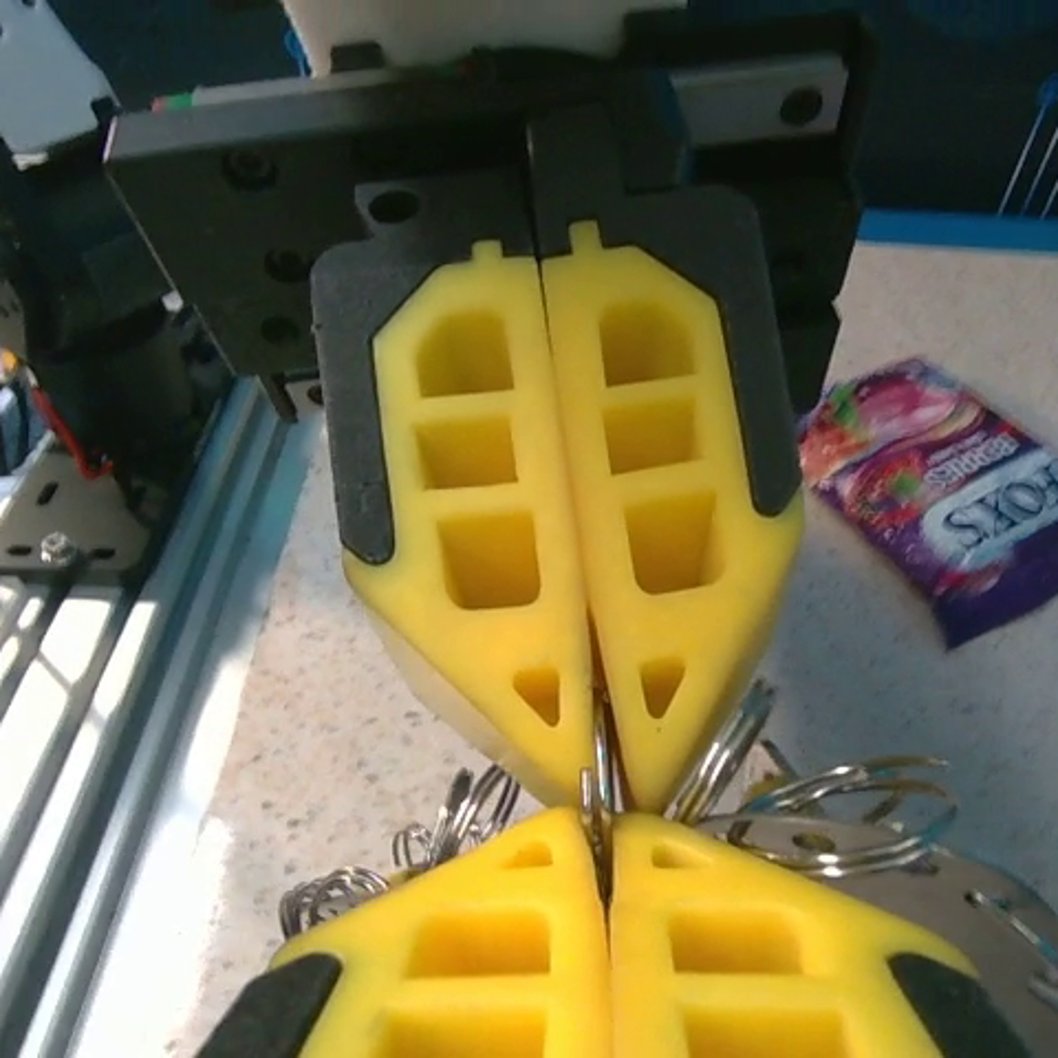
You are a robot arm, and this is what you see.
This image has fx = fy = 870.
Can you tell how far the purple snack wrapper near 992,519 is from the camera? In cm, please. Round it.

Depth: 39 centimetres.

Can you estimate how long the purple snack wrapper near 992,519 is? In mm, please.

I'd put the purple snack wrapper near 992,519 at 144 millimetres.

